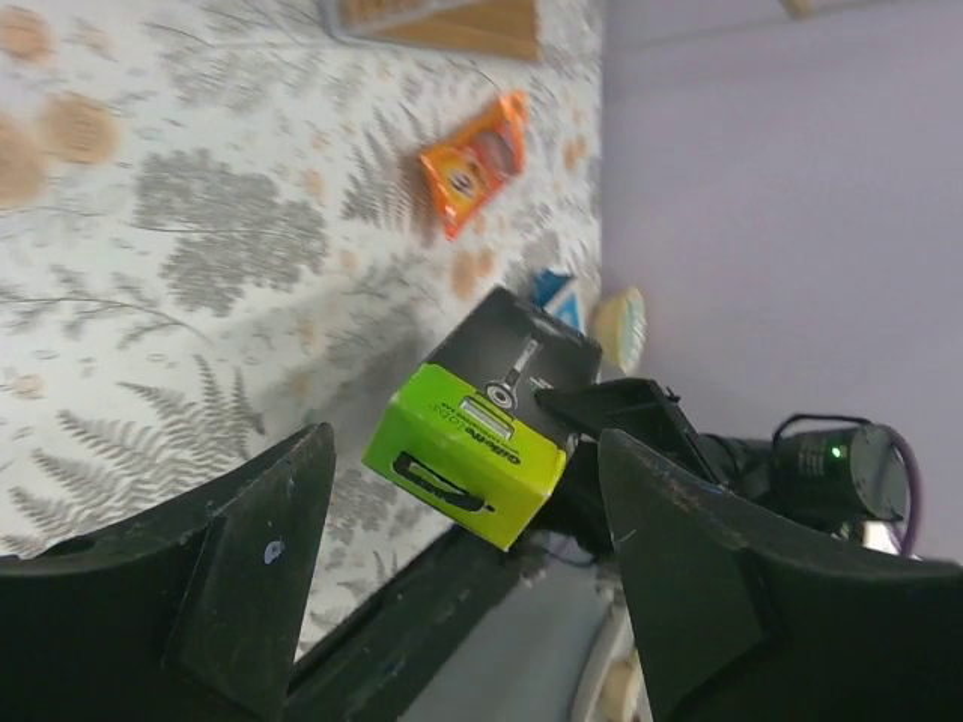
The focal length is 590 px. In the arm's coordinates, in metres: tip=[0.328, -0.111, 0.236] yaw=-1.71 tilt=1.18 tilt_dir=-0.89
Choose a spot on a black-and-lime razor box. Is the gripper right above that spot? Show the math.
Black-and-lime razor box: pixel (467, 439)
Going straight down, the gripper lands at: (50, 371)
Error right in the image ≈ 0.135 m
Error up in the image ≈ -0.042 m
Image right, in the arm's axes = (cos(yaw), sin(yaw)) = (cos(-1.71), sin(-1.71)) = (-0.139, -0.990)
Image up, in the arm's axes = (-sin(yaw), cos(yaw)) = (0.990, -0.139)
Move = error right × image right + error up × image up = 0.135 × (-0.139, -0.990) + (-0.042) × (0.990, -0.139) = (-0.060, -0.128) m
New position = tip + move = (0.328, -0.111) + (-0.060, -0.128) = (0.268, -0.239) m
Distance to move = √((-0.060)² + (-0.128)²) = 0.141 m
Lined up (within 0.02 m)? 0.141 ≥ 0.02, so no
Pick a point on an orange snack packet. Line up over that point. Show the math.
Orange snack packet: pixel (470, 166)
Going straight down, the gripper lands at: (50, 371)
Error right in the image ≈ 0.314 m
Error up in the image ≈ 0.140 m
Image right, in the arm's axes = (cos(yaw), sin(yaw)) = (cos(-1.71), sin(-1.71)) = (-0.139, -0.990)
Image up, in the arm's axes = (-sin(yaw), cos(yaw)) = (0.990, -0.139)
Move = error right × image right + error up × image up = 0.314 × (-0.139, -0.990) + 0.140 × (0.990, -0.139) = (0.095, -0.330) m
New position = tip + move = (0.328, -0.111) + (0.095, -0.330) = (0.423, -0.441) m
Distance to move = √(0.095² + (-0.330)²) = 0.343 m
Lined up before moving (within 0.02 m)? 0.343 ≥ 0.02, so no
